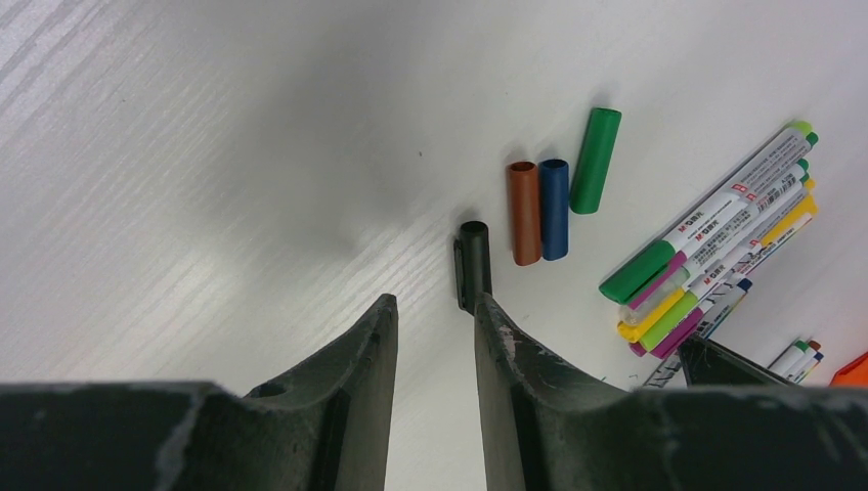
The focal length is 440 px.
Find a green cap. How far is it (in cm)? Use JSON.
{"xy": [598, 145], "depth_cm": 17.3}
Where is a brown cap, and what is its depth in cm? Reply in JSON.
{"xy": [522, 169], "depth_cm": 16.9}
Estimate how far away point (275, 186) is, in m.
0.135
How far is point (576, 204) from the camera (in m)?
0.184
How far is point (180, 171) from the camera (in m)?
0.122
